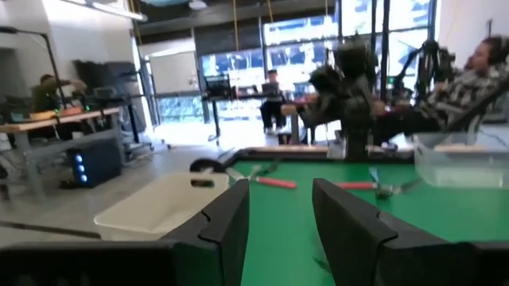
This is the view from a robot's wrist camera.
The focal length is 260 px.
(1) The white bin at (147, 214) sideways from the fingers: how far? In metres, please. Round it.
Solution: 0.21 metres to the left.
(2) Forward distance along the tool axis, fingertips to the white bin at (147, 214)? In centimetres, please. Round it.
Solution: Approximately 29 centimetres.
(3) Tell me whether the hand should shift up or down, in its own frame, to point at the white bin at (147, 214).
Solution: Down.
